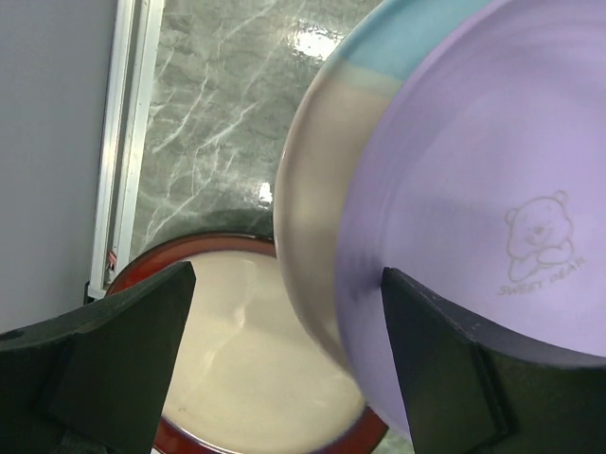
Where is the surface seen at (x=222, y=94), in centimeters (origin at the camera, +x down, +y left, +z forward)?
(-7.6, 4.5, 20.8)

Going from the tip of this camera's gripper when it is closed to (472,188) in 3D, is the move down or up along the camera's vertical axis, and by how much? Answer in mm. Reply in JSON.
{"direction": "up", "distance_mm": 34}

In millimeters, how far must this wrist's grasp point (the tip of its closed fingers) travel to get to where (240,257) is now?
86

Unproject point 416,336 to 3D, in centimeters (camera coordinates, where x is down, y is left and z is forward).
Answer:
(3.1, -3.3, 10.5)

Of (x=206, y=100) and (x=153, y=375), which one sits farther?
(x=206, y=100)

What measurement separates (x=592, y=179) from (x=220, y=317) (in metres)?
0.212

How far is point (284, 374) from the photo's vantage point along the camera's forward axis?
0.829 ft

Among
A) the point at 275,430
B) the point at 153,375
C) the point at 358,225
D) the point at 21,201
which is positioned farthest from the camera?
the point at 275,430

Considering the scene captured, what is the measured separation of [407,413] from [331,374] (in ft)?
0.464

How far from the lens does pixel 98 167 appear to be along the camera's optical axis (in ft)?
0.844

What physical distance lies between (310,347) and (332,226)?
0.130 metres

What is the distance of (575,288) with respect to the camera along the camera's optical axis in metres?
0.165

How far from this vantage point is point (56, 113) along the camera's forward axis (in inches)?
8.59

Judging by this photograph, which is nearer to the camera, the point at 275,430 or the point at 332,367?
the point at 332,367

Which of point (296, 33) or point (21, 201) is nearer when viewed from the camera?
point (296, 33)

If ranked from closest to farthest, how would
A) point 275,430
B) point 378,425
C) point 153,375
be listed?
point 153,375 < point 378,425 < point 275,430

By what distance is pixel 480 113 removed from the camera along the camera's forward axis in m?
0.135

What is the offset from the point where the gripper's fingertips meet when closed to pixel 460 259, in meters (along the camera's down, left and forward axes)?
(-0.005, -0.073, 0.006)

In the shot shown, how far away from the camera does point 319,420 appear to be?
0.261 m

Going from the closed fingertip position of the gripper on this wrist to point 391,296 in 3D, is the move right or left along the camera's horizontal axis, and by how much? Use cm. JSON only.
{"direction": "right", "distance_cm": 3.8}

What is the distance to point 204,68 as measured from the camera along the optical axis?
0.671ft

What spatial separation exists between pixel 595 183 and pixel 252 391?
0.763ft

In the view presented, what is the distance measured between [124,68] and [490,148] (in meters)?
0.206

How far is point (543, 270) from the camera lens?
0.163 meters

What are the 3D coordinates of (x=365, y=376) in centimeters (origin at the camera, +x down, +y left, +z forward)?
(6.0, -2.6, 15.1)

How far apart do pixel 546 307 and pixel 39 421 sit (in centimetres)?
18.7

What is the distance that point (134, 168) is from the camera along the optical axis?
23.0 centimetres
